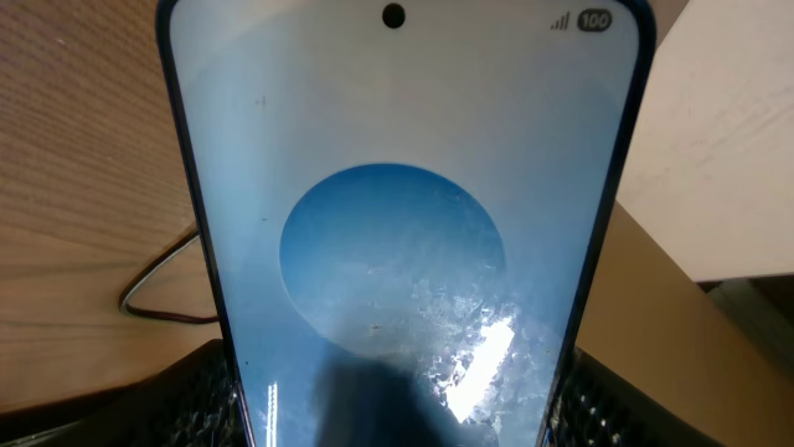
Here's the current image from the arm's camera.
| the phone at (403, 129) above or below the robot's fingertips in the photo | above |
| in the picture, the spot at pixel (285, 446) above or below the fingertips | below |
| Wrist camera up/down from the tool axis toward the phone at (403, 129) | up |
